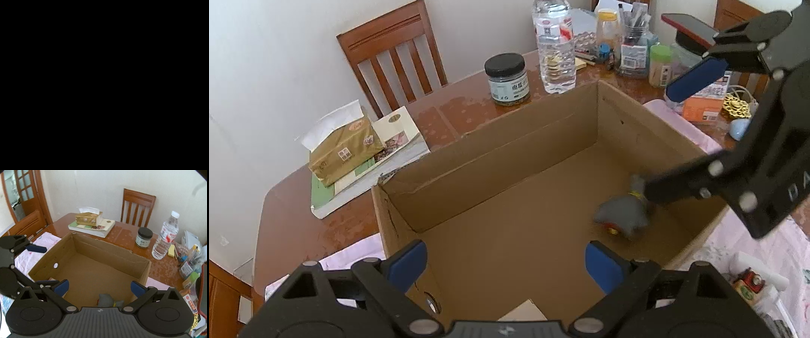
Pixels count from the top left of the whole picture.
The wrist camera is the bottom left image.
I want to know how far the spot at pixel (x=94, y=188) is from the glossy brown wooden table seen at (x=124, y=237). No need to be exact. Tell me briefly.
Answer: About 105 cm apart.
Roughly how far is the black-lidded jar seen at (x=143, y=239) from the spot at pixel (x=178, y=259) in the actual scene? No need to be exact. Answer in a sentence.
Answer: My estimate is 22 cm.
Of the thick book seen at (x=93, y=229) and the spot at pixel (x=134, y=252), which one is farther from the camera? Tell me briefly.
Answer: The thick book seen at (x=93, y=229), by depth.
